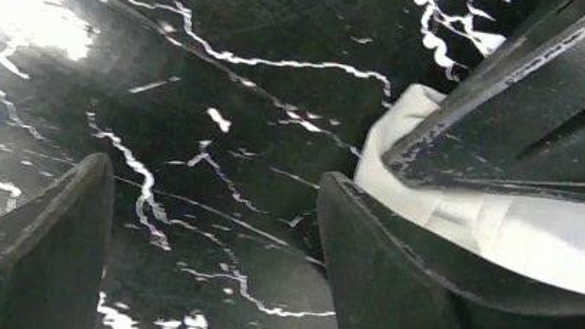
Compared with the fingertips, the cloth @ [468, 225] sits off to the side by 8.4 centimeters right.
In the pointing direction, the distance still to close between the jaws and the cloth @ [468, 225] is 0.7 centimeters.
